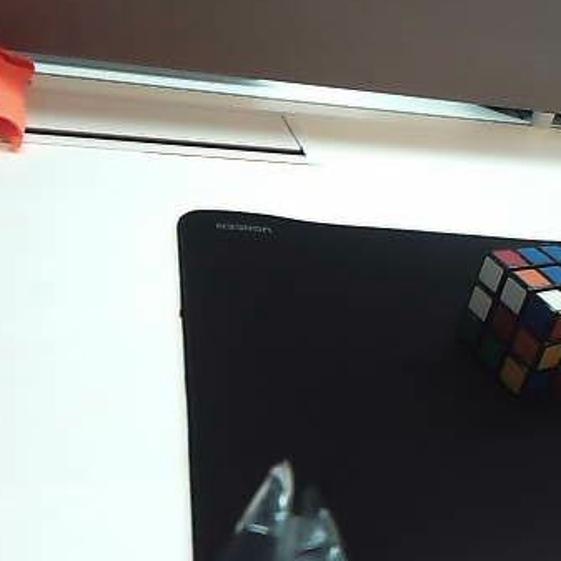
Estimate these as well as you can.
Say how far the tool tip is from the cube at column 541, row 313. Give it in millimetres. Return JSON.
Answer: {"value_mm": 303}
